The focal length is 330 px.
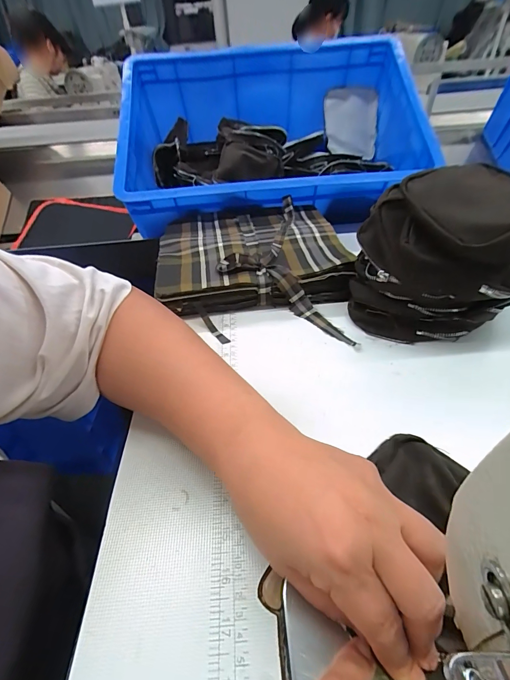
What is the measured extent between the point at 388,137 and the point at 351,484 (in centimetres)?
79.9

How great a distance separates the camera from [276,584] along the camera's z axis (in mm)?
201

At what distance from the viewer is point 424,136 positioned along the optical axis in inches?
24.01

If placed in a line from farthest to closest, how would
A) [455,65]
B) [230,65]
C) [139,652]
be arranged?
[455,65], [230,65], [139,652]

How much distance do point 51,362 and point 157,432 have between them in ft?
0.335

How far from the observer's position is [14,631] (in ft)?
0.630

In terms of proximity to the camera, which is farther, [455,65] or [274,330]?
[455,65]

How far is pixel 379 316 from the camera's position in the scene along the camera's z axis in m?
0.370

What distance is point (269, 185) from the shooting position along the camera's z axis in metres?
0.528

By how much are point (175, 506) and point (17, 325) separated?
171 millimetres

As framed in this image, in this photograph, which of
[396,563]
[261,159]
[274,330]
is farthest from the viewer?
[261,159]

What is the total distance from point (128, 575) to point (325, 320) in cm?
30.5

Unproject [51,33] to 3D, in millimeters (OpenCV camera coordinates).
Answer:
(-1052, -1583, 1804)

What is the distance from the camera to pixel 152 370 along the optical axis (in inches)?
10.09

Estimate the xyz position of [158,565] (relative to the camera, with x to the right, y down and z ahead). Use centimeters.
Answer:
(-6.5, 15.2, 21.5)

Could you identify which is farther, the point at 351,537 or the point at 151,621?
the point at 151,621

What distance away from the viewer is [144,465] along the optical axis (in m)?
0.272

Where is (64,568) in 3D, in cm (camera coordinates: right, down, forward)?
(-19.6, 23.6, 33.1)

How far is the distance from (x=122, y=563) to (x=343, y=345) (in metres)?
0.278

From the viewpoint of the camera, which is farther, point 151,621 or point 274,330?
point 274,330

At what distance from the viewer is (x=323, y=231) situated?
0.486 metres

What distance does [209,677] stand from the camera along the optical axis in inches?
6.75

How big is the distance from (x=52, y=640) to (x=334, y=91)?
0.973m
